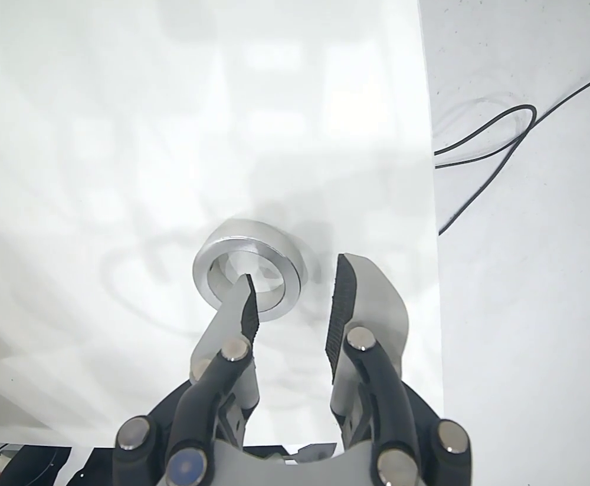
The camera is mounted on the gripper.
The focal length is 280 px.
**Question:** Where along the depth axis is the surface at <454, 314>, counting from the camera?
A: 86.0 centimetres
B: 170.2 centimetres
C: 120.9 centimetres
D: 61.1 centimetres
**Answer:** A

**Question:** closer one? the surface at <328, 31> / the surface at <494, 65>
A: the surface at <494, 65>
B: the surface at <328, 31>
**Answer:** B

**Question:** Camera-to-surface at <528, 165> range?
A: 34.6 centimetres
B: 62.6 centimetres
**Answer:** B

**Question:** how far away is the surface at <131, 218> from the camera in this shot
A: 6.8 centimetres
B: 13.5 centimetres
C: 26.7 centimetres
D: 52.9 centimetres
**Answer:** B

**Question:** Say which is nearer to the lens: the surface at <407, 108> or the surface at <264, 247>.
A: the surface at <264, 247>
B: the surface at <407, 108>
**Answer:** B

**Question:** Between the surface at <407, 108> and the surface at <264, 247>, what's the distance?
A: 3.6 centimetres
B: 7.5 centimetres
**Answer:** B

